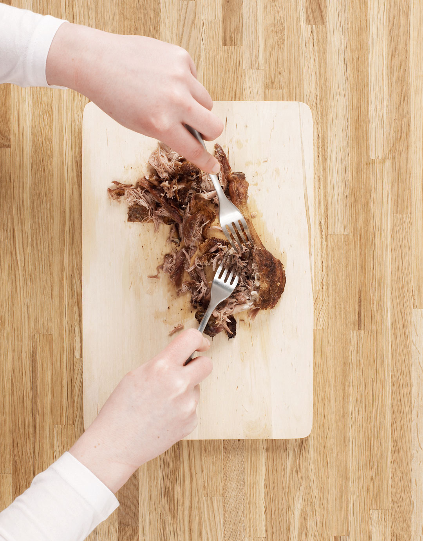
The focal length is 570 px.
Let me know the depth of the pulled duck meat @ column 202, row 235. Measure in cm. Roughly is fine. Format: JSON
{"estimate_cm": 58}

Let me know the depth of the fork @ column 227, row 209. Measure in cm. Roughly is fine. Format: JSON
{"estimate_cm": 57}

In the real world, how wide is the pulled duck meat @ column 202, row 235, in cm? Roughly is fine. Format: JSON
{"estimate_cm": 12}

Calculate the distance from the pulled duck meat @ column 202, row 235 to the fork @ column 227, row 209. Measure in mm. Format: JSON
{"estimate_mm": 38}

